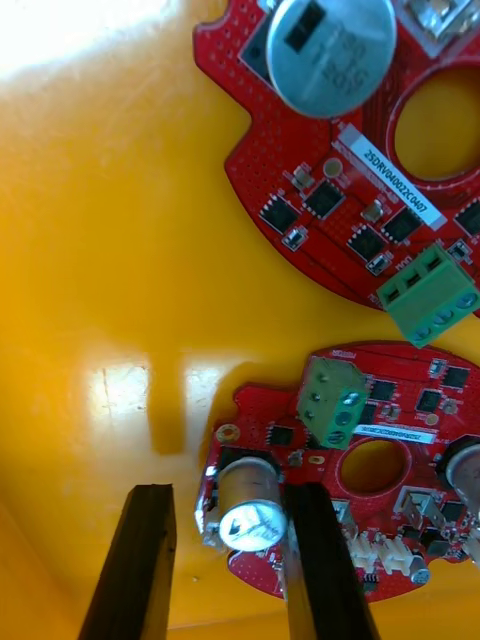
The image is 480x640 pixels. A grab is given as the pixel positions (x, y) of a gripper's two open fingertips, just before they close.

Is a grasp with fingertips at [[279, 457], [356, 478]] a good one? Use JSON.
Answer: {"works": false, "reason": "misses"}

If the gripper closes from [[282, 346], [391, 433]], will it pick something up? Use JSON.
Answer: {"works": true}

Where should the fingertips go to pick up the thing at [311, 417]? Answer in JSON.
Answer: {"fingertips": [[271, 380], [385, 416]]}

